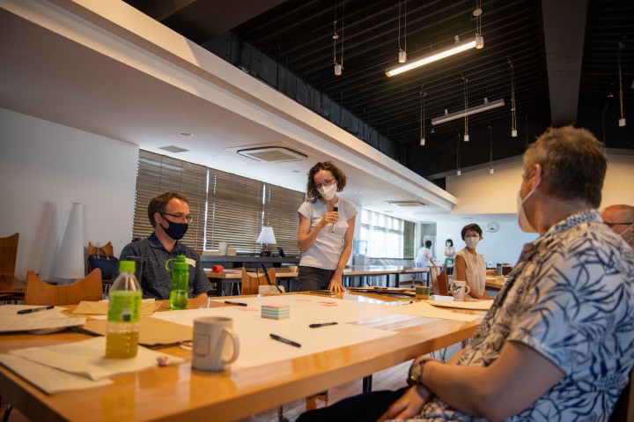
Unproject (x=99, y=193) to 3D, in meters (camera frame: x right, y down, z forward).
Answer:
(-3.00, -0.24, 5.59)

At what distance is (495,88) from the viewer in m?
7.92

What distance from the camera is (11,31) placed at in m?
2.90

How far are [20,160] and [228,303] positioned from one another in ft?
15.2

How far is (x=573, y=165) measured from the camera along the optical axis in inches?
35.6

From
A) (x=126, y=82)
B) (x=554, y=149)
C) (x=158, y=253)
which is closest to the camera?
(x=554, y=149)

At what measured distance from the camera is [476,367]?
2.72 ft

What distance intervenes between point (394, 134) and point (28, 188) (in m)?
7.52

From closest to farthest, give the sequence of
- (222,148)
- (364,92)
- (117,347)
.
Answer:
(117,347)
(222,148)
(364,92)

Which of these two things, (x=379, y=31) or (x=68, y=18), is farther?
(x=379, y=31)

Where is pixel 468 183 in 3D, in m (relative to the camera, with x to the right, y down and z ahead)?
(4.46, -0.80, 11.90)

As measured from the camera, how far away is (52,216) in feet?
16.8

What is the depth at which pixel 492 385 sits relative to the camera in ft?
2.52

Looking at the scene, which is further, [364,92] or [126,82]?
[364,92]

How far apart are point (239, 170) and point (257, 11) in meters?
4.04

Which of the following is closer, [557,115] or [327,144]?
[327,144]

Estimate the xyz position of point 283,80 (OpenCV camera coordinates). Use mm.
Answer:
(-507, -1999, 6215)

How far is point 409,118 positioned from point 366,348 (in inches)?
338

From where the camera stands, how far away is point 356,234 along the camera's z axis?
11930mm

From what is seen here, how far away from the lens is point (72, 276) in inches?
191

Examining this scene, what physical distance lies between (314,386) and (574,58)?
621cm

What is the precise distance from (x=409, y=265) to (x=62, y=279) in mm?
13602

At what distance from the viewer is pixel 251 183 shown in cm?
842
